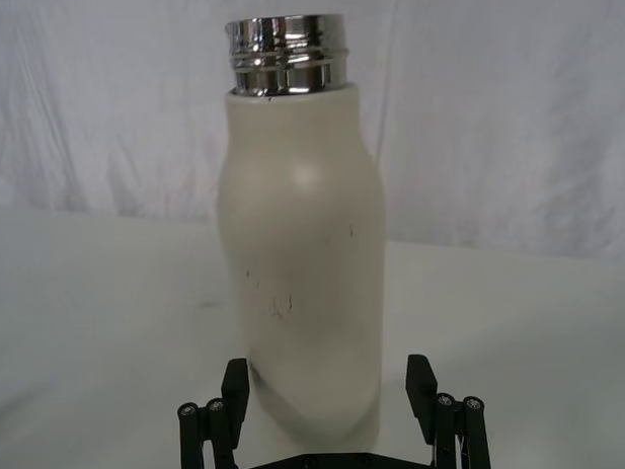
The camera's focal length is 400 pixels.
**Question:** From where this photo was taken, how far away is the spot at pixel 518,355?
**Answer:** 0.298 meters

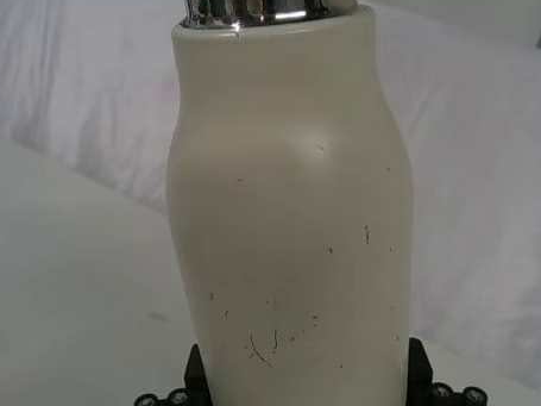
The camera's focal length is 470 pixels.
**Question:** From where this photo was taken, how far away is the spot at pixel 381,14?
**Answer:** 0.499 meters

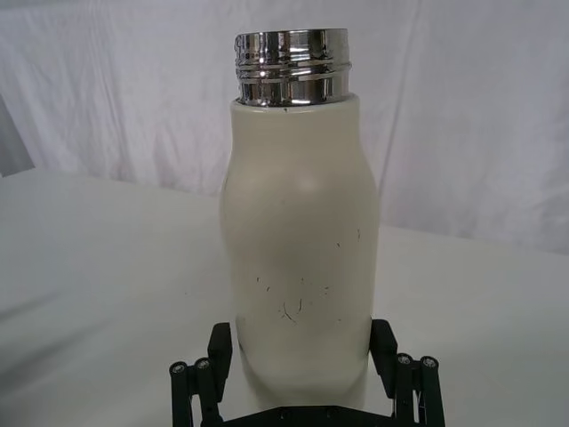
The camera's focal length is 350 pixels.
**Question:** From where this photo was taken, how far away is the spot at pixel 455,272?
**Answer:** 0.376 meters

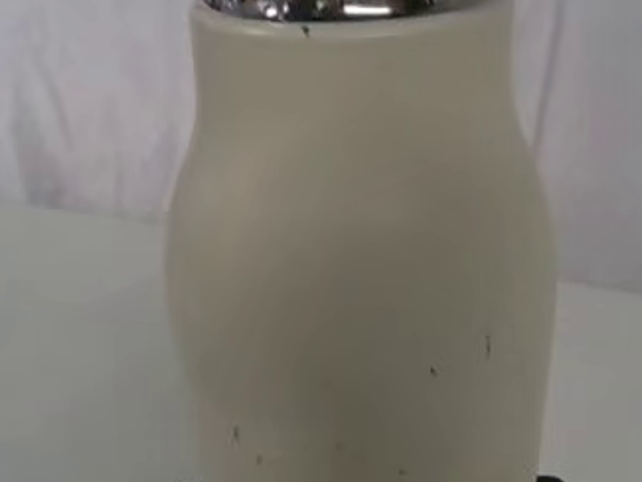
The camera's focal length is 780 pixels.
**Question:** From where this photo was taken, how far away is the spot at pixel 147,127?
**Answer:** 0.603 meters

